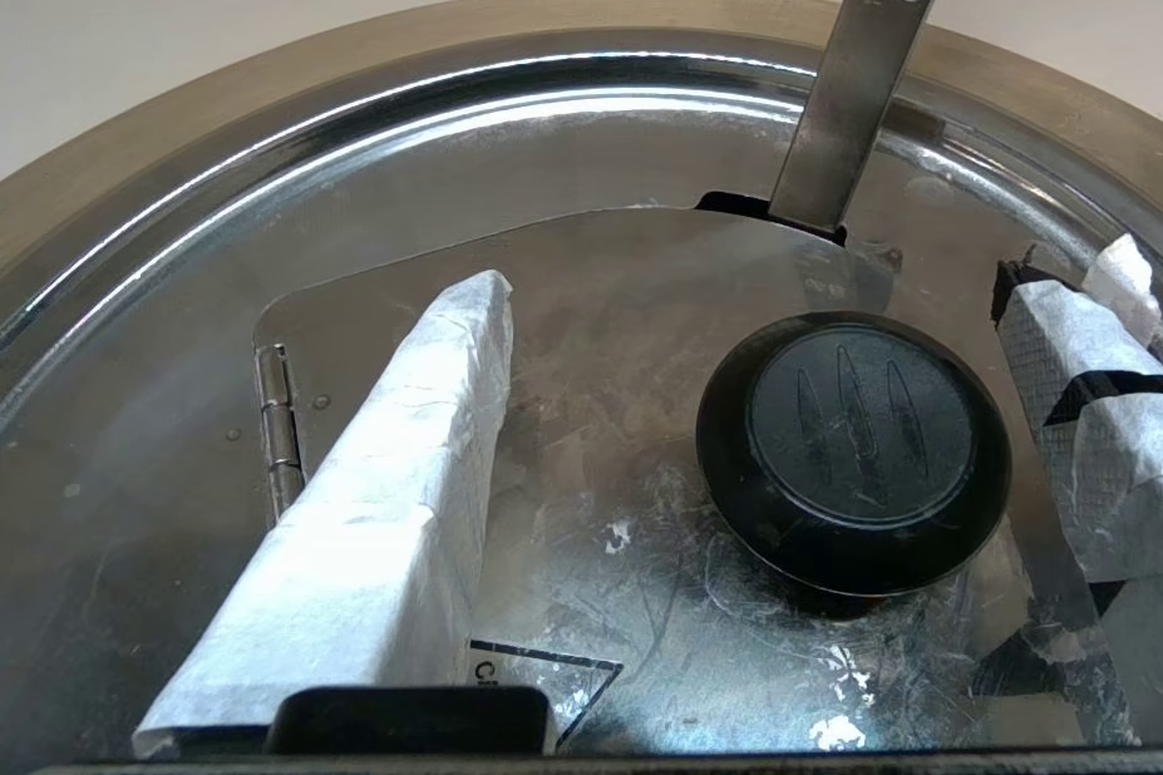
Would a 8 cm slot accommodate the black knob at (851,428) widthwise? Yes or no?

Yes.

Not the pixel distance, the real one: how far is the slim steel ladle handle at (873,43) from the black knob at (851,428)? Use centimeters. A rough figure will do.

7 cm.

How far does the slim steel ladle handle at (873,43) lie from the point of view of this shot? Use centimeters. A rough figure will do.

14 cm.

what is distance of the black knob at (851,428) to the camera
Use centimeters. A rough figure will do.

11 cm.

